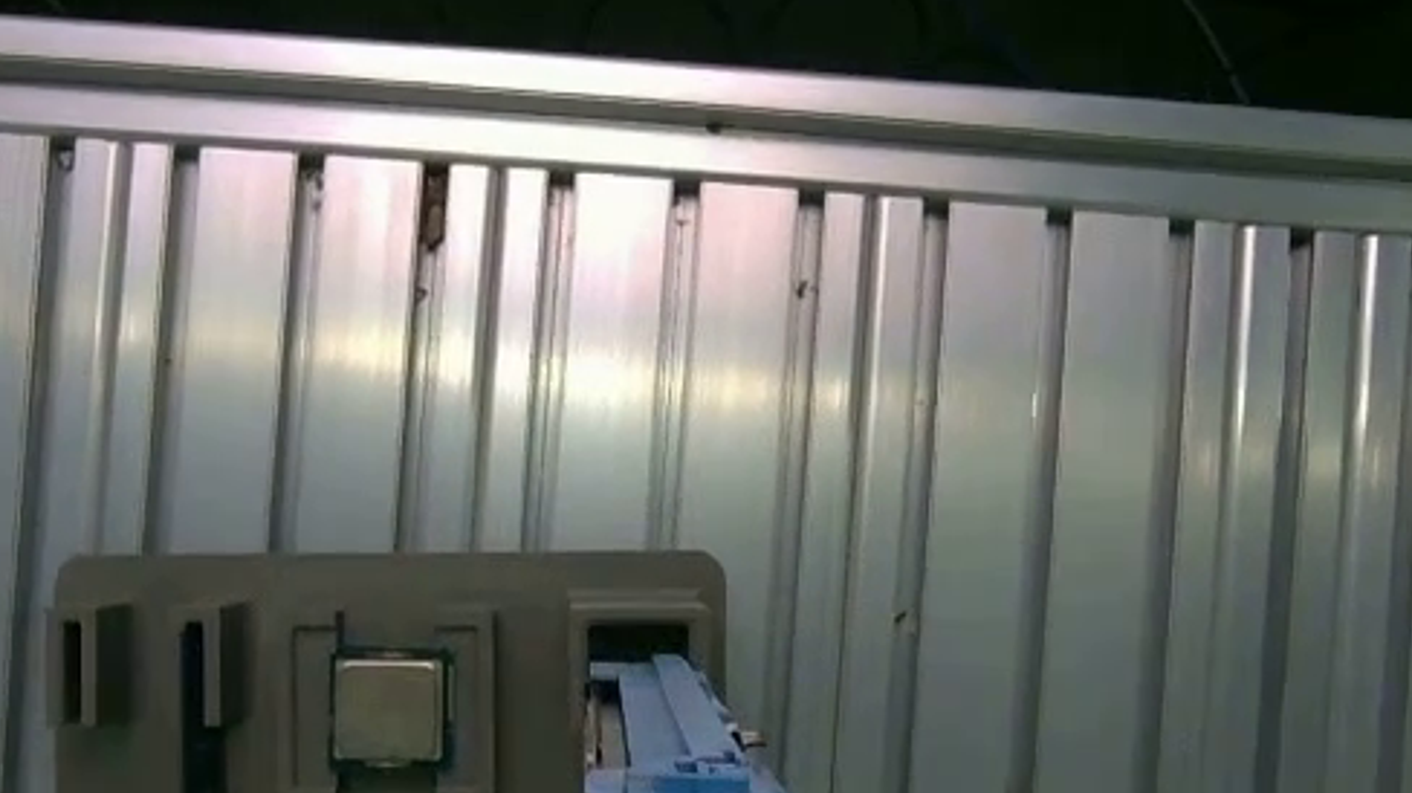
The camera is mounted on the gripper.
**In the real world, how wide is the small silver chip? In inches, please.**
The small silver chip: about 1.3 in.

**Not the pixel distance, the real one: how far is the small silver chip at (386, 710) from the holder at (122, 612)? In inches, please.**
Roughly 3.4 in in a straight line.

